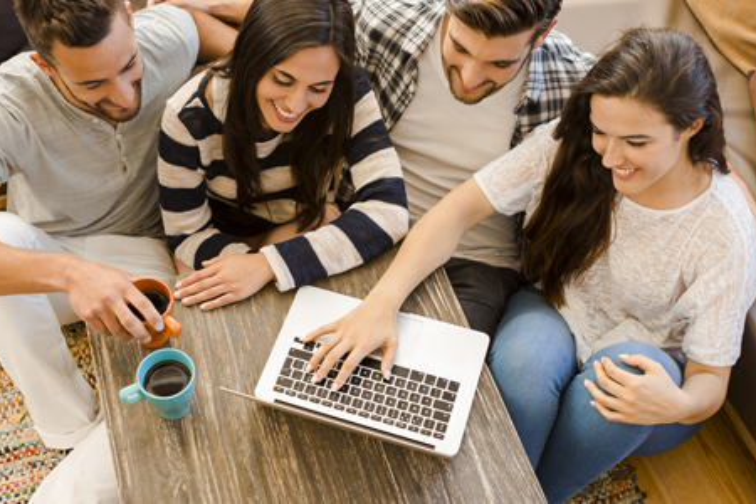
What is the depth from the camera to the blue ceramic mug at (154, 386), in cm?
109.1
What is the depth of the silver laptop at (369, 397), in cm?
112.2
